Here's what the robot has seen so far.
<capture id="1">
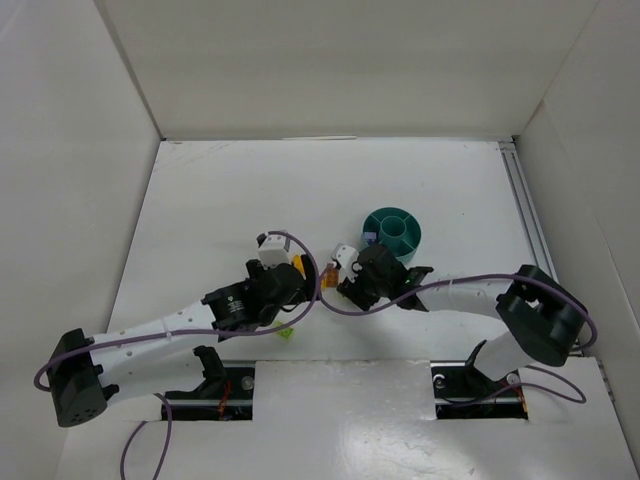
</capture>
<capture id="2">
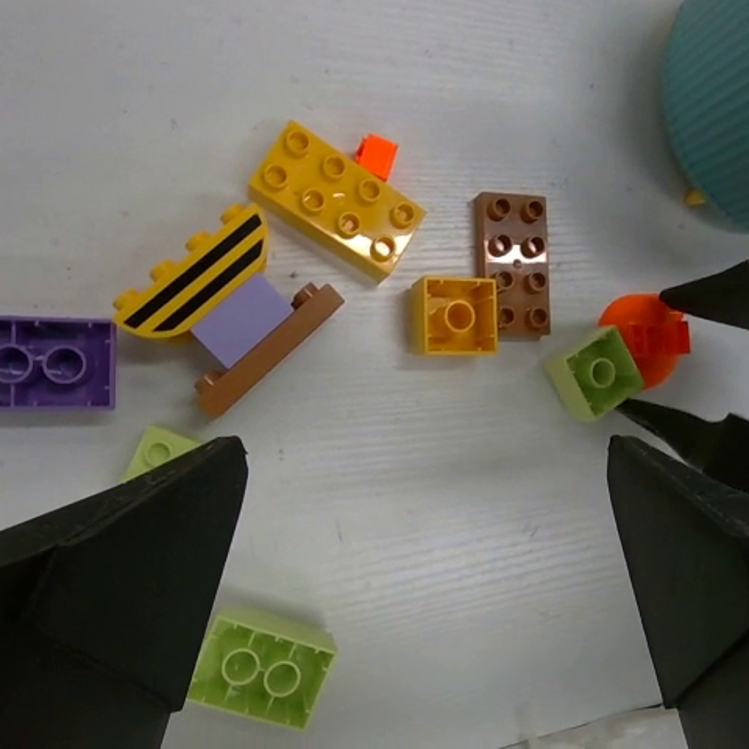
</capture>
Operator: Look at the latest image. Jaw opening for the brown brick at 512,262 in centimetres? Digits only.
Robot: 3.3
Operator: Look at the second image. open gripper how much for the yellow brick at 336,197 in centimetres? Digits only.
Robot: 3.4
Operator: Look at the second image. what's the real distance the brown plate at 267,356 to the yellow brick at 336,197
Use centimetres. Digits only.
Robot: 7.0
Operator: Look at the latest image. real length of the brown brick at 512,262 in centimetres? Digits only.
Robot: 6.5
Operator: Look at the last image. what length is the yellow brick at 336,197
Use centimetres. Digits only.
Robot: 6.3
